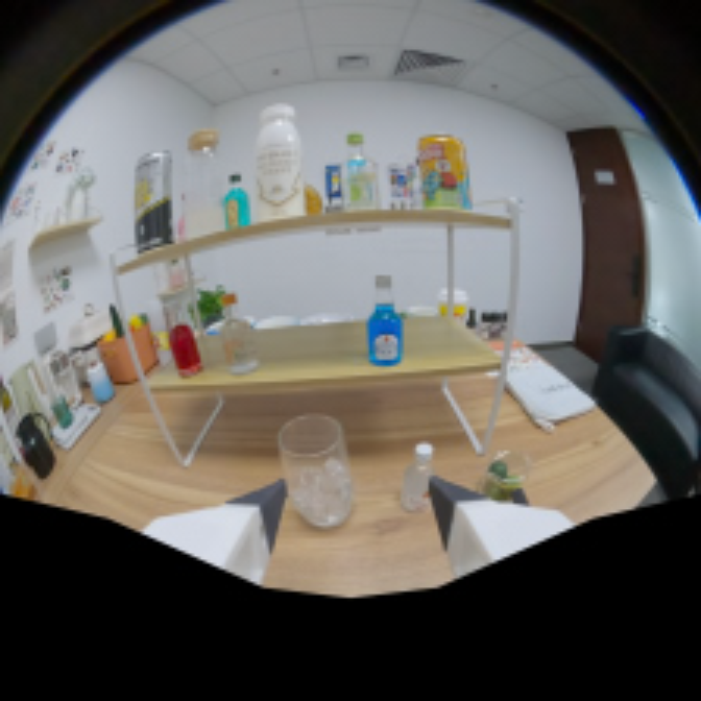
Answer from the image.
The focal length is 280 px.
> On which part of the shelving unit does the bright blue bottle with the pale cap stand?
The bright blue bottle stands on the lower tier of the shelving unit.
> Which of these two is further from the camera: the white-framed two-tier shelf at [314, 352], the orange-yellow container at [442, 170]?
The white-framed two-tier shelf.
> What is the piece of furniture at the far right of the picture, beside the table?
It is a black seat that resembles an armchair or a sofa.
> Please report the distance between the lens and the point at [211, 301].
About 54.4 inches.
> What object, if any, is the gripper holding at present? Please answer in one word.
Nothing
